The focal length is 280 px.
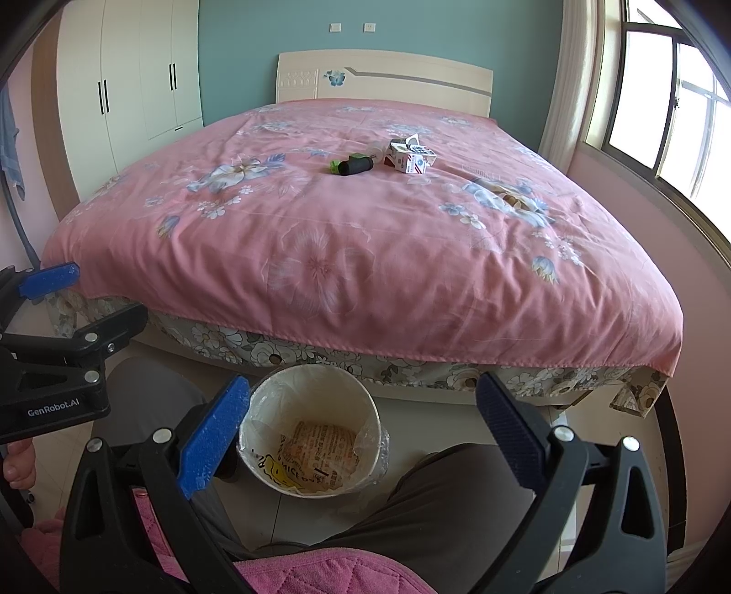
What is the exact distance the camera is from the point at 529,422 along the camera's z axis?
71 millimetres

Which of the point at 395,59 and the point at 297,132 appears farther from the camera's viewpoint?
the point at 395,59

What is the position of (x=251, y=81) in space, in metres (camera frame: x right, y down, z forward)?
(-1.010, -1.986, 1.825)

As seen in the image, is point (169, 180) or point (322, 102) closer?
point (169, 180)

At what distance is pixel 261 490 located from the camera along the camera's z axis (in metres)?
0.553

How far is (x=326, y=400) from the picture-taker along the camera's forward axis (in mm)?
586

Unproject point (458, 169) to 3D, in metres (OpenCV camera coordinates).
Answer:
(0.237, -0.320, 0.609)

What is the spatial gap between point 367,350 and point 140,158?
238.8 cm

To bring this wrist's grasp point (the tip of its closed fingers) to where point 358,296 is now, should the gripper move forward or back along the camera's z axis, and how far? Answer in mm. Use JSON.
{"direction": "forward", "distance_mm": 243}

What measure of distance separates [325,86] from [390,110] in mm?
793

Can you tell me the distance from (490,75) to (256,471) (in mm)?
2674

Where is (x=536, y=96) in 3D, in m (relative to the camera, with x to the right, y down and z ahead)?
(1.474, -1.719, 1.558)

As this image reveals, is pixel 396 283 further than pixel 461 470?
Yes

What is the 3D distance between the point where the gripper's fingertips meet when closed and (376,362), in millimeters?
351

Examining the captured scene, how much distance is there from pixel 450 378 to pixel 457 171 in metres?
0.472

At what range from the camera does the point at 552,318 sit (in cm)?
34.5

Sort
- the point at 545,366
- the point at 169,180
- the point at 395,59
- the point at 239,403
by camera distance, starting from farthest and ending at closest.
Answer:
the point at 395,59
the point at 169,180
the point at 545,366
the point at 239,403

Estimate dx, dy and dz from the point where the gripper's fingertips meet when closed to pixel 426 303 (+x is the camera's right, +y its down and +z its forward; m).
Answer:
(0.083, -0.031, 0.232)

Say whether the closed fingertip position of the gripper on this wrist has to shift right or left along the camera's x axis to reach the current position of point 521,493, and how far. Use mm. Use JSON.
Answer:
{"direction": "right", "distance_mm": 151}

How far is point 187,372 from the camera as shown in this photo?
766 mm

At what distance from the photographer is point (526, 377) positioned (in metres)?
0.425

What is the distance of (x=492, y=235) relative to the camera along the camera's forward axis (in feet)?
1.316

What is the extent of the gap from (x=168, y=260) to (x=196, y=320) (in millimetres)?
128

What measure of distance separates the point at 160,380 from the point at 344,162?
510mm

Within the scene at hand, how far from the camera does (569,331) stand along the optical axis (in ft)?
1.142

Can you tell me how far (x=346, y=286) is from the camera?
1.214 ft

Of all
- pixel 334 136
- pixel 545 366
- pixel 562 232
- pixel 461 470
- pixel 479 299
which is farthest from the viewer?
pixel 334 136
